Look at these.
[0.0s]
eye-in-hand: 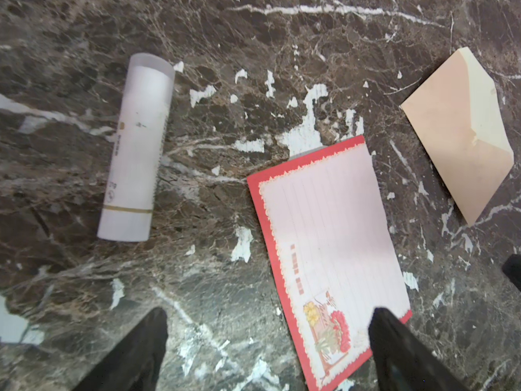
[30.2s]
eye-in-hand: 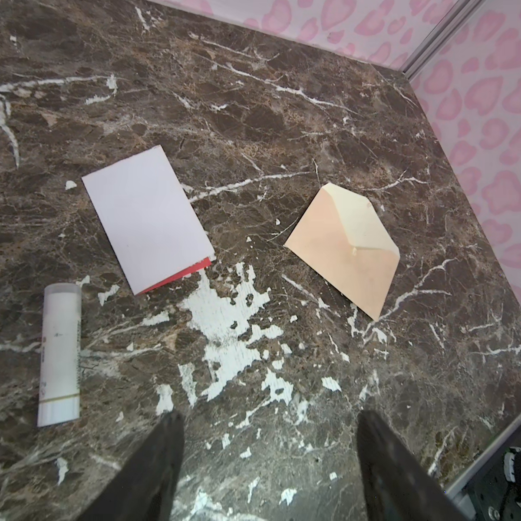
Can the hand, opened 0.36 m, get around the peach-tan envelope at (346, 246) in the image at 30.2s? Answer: Yes
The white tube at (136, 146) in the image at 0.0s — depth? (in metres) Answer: 0.140 m
